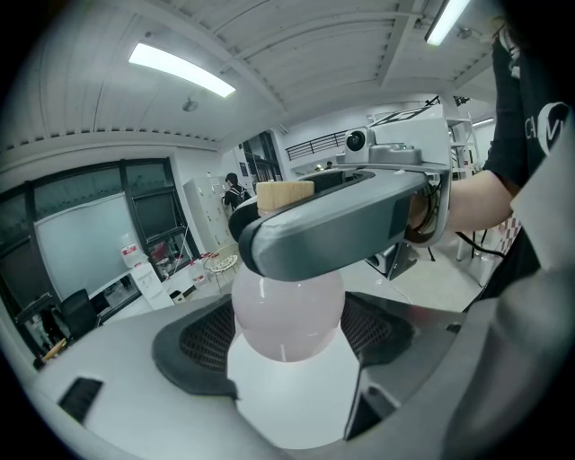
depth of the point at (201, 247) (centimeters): 241.5
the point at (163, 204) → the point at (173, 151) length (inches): 41.4
